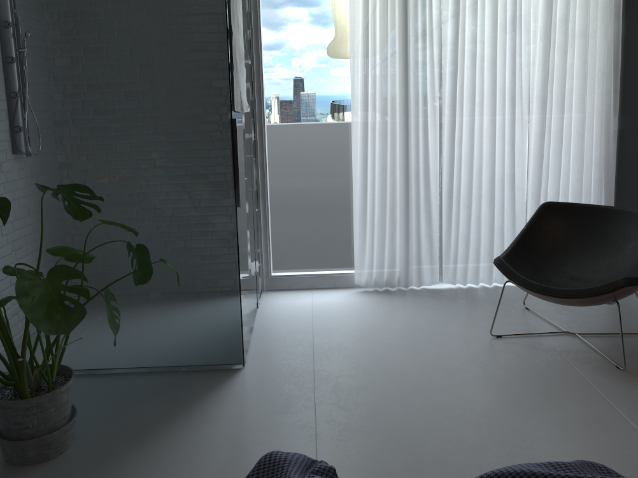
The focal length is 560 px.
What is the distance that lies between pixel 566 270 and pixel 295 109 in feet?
6.63

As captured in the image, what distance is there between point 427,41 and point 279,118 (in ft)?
3.74

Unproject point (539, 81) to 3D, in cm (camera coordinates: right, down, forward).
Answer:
(151, -107, 376)

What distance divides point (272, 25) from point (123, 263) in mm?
1944

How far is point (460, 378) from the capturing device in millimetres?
2785

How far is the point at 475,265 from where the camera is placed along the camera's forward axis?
13.2ft

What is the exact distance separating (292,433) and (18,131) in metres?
1.88

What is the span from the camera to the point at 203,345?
2928 mm

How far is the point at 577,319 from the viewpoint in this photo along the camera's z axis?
3.44 metres

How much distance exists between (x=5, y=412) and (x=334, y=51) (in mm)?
2830

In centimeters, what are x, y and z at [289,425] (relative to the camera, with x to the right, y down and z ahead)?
(-12, 78, 244)

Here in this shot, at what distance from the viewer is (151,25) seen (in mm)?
2548

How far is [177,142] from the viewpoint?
2.68 metres

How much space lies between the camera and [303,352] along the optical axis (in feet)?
10.2

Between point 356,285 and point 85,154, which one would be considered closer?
point 85,154

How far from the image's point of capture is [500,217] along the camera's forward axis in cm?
397

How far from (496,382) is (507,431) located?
0.40 meters

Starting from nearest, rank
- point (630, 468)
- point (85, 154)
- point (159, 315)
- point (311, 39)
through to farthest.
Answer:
1. point (630, 468)
2. point (85, 154)
3. point (159, 315)
4. point (311, 39)

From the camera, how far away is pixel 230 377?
2.87 meters

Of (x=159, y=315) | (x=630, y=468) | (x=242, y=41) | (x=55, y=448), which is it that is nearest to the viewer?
(x=630, y=468)

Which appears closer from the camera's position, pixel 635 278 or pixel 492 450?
pixel 492 450

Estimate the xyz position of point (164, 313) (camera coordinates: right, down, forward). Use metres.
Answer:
(-0.78, 0.37, 2.88)

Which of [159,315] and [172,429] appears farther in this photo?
[159,315]
